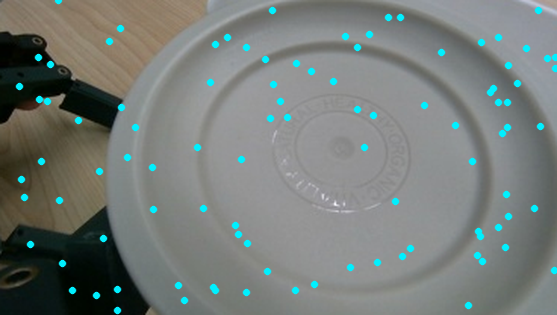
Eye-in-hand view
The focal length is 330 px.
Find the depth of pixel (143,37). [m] roughly 0.307 m
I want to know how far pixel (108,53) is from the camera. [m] roughly 0.293 m
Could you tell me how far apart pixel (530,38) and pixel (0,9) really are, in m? roughly 0.445 m
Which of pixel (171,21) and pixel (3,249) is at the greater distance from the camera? pixel (171,21)
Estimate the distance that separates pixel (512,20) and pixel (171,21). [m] roughly 0.277 m
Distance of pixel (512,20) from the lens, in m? roughly 0.177 m
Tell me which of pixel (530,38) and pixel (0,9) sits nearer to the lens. pixel (530,38)
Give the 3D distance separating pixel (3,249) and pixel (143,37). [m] roughly 0.219 m
